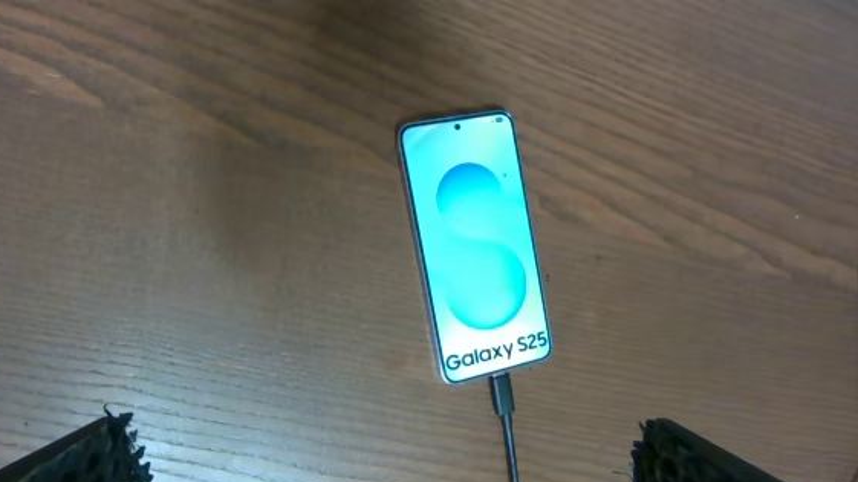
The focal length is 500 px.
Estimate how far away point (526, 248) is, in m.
0.284
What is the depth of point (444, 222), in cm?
27.3
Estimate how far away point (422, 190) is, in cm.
27.0
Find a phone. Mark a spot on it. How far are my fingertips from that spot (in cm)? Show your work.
Where the fingertips would meet: at (369, 452), depth ≈ 9.5 cm
Phone: at (459, 152), depth ≈ 27.4 cm
Forward = object depth - fingertip depth = 27.4 - 9.5 = 17.9 cm
Right of the fingertips ≈ 4.8 cm
Down from the fingertips ≈ -10.2 cm
Distance = √(forward² + right² + down²) = √(17.9² + 4.8² + (-10.2)²) = 21.2 cm
